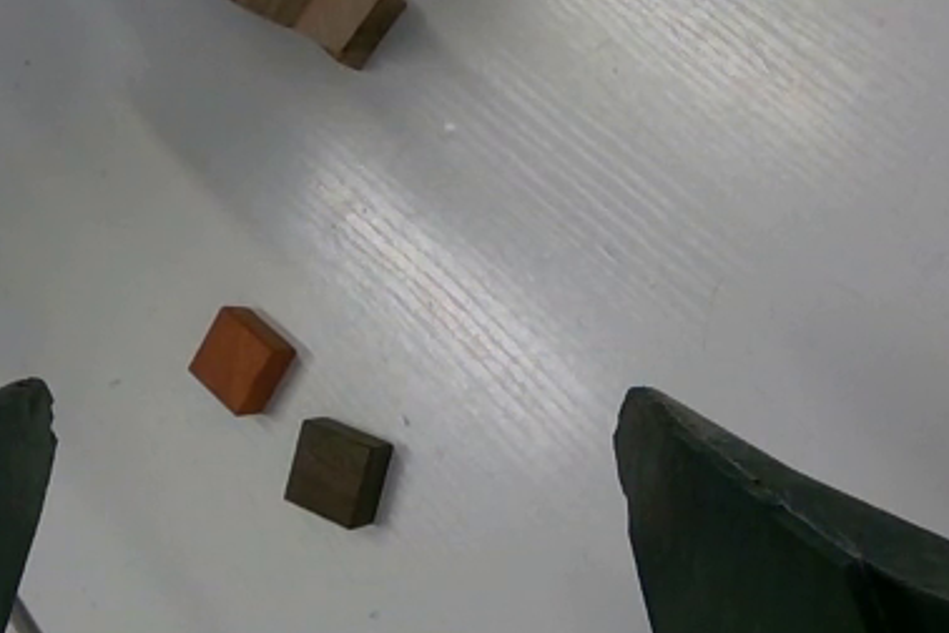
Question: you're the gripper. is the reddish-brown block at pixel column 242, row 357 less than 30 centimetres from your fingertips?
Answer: Yes

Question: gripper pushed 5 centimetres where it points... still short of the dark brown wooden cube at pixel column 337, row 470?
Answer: Yes

